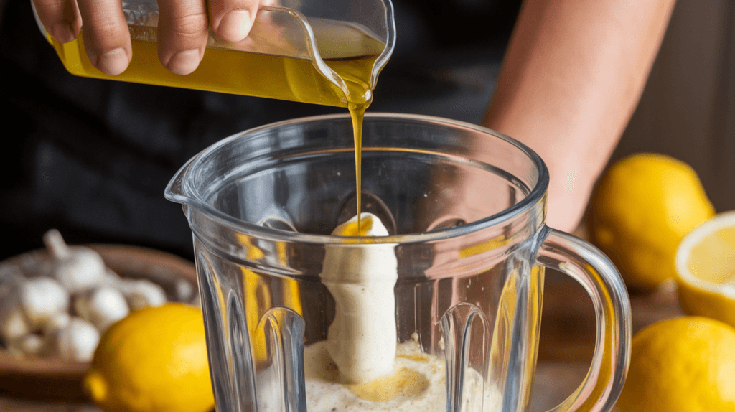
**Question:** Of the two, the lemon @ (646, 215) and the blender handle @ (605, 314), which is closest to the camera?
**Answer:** The blender handle

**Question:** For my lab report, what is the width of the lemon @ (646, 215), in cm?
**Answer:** Approximately 5.7 centimetres

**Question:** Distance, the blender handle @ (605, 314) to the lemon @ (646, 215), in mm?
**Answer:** Approximately 215 millimetres

